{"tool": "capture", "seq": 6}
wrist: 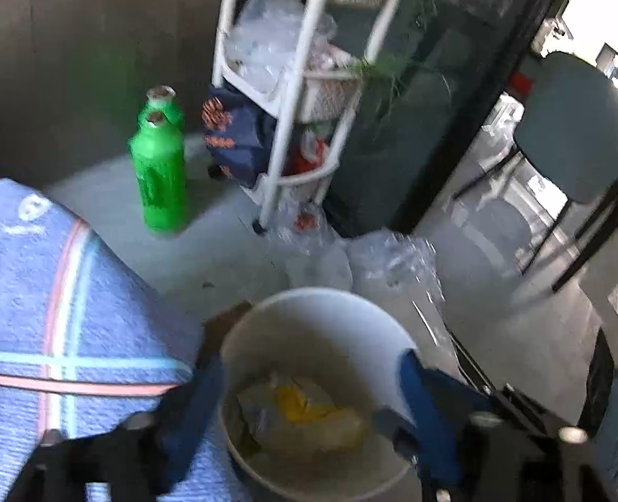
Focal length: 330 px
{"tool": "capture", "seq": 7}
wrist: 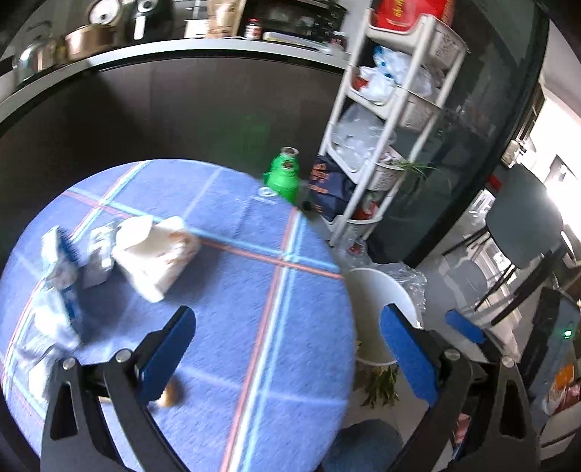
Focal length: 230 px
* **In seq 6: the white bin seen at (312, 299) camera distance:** 0.316 m
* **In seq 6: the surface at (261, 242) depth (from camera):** 0.925 m
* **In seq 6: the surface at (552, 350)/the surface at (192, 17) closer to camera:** the surface at (192, 17)
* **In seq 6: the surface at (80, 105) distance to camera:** 0.714 m
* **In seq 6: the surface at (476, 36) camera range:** 0.455 m
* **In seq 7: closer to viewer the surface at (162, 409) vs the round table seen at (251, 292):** the surface at (162, 409)
